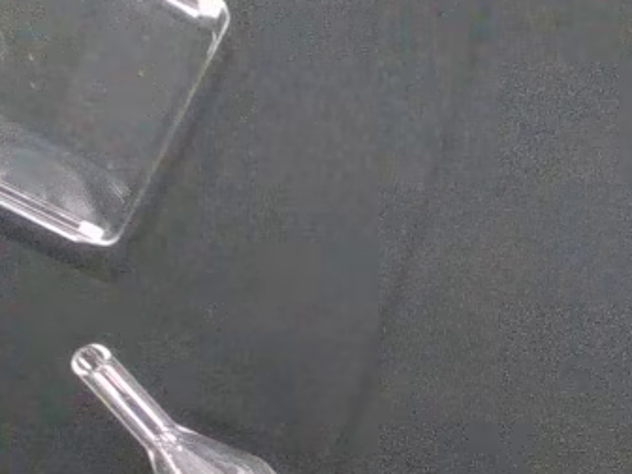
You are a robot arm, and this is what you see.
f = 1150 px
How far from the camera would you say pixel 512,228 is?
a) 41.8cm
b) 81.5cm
a) 41.8cm
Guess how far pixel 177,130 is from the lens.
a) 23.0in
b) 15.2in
b) 15.2in
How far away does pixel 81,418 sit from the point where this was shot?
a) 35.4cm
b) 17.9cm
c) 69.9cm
a) 35.4cm
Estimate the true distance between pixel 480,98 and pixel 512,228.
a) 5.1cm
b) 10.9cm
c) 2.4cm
a) 5.1cm
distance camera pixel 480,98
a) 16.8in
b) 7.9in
a) 16.8in
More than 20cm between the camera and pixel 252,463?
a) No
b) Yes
b) Yes
